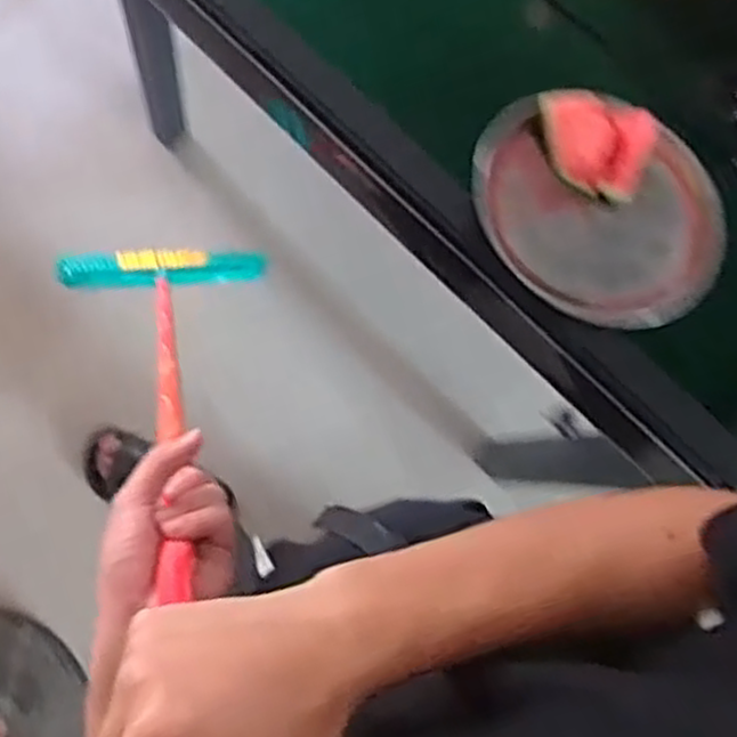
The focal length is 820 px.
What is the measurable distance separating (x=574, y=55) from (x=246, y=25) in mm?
372

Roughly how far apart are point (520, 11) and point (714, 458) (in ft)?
1.67

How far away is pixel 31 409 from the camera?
5.027 ft

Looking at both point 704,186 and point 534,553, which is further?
point 704,186

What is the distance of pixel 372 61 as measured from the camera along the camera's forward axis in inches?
44.15

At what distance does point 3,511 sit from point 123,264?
52.5cm

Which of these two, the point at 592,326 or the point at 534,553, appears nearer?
the point at 534,553

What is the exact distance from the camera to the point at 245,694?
34.5cm

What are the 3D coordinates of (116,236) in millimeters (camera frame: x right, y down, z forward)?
(-505, -259, 1575)

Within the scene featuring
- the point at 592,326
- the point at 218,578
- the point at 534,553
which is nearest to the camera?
the point at 534,553

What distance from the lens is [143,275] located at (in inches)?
51.97

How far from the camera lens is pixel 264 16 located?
0.85m

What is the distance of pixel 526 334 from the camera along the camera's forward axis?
90.4cm

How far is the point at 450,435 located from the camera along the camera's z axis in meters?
1.66

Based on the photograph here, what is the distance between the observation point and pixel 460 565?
0.41 m

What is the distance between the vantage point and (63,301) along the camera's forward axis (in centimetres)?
154.7

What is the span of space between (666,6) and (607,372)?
15.45 inches

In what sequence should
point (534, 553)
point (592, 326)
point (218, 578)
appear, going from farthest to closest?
point (592, 326), point (218, 578), point (534, 553)

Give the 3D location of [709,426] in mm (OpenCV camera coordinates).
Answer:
(309, 42, 862)

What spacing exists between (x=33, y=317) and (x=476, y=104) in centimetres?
96.9

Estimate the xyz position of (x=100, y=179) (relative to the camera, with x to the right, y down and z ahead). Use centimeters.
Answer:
(-53.7, -37.3, 155.1)

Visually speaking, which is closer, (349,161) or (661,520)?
(661,520)

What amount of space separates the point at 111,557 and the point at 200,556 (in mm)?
52
